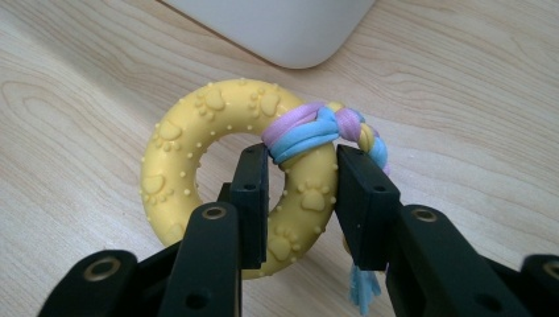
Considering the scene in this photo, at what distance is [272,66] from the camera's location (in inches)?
7.86

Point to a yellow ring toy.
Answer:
[231,172]

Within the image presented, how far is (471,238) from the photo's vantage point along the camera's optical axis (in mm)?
166

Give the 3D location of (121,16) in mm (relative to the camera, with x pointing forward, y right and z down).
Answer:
(213, -118, -106)

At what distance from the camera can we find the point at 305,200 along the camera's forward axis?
0.094m

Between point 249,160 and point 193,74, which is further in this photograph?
point 193,74

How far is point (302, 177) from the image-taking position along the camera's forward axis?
0.095 metres

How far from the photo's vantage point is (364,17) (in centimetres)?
21.3

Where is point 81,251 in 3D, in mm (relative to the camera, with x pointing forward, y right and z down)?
(164, -114, 54)

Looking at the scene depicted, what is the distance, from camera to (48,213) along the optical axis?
17.0cm

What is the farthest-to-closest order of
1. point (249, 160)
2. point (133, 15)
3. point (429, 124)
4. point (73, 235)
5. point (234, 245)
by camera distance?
point (133, 15), point (429, 124), point (73, 235), point (249, 160), point (234, 245)

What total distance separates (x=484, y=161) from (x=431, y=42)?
92 mm

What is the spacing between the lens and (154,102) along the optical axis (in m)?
0.192

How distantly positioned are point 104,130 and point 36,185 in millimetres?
51

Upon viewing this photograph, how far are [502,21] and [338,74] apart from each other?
0.441ft

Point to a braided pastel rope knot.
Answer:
[315,130]

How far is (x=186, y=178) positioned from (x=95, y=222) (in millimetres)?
109

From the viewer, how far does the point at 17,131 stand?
18.6 centimetres

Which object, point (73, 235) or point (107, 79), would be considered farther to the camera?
point (107, 79)
